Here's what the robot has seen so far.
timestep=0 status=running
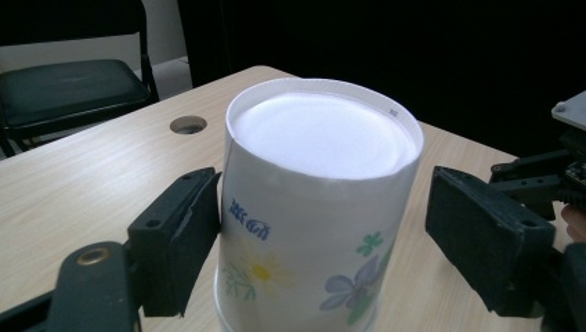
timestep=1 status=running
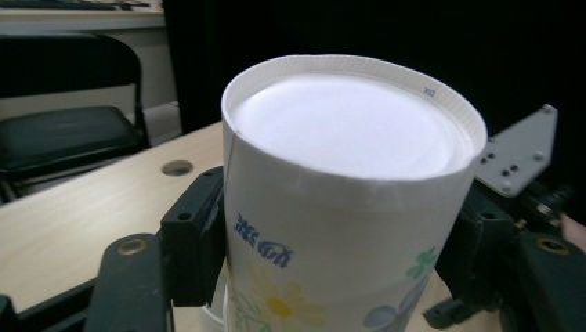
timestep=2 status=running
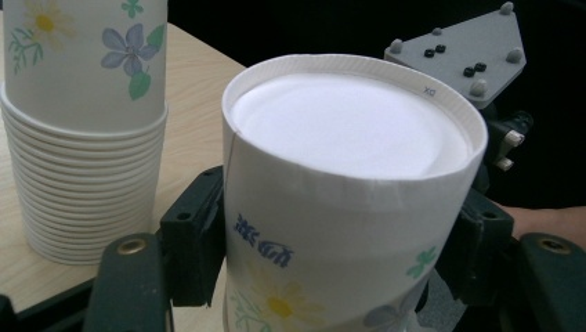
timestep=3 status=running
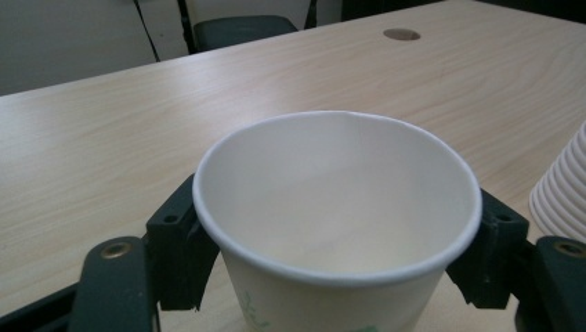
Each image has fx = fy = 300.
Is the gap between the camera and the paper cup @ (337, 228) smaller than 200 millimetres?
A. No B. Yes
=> B. Yes
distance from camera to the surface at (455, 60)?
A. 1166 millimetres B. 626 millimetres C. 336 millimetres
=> C. 336 millimetres
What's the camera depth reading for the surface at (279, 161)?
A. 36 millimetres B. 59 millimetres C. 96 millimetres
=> C. 96 millimetres
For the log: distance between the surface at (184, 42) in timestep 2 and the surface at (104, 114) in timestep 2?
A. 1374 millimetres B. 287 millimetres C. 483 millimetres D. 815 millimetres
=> C. 483 millimetres
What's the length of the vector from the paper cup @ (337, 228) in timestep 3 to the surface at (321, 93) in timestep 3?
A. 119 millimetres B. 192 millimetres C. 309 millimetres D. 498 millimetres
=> B. 192 millimetres
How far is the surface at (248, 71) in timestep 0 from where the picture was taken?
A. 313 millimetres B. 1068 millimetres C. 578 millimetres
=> C. 578 millimetres
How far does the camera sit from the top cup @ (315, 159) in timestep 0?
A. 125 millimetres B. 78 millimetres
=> B. 78 millimetres
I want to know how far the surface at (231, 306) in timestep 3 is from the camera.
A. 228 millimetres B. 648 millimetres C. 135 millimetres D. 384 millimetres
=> C. 135 millimetres
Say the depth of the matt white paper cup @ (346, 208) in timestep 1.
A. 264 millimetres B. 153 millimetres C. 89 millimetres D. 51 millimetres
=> D. 51 millimetres
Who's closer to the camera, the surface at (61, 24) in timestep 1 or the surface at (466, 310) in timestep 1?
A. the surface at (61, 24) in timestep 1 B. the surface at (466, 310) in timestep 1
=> B. the surface at (466, 310) in timestep 1
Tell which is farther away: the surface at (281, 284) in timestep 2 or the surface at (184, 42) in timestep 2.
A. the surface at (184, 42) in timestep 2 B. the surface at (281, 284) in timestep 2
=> A. the surface at (184, 42) in timestep 2
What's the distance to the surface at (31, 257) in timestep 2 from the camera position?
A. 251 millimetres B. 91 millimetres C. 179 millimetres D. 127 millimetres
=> C. 179 millimetres
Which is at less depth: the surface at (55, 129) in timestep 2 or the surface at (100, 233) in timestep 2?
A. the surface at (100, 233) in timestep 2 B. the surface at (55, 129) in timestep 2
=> B. the surface at (55, 129) in timestep 2
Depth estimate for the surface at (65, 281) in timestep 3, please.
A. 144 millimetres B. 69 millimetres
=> A. 144 millimetres
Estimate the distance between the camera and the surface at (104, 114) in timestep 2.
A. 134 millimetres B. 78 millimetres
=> A. 134 millimetres
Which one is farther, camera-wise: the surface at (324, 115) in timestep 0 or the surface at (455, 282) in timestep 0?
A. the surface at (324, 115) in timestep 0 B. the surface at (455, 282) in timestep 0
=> B. the surface at (455, 282) in timestep 0
